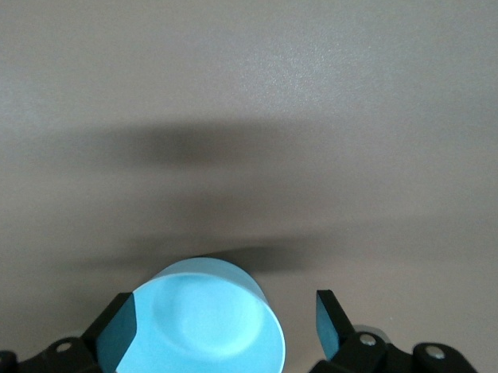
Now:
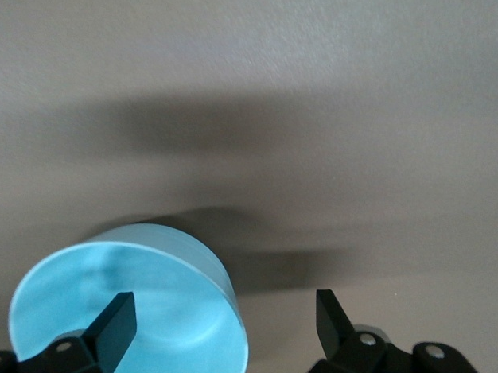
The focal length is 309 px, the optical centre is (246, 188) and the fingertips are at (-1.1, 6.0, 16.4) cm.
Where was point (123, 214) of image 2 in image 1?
[172, 255]
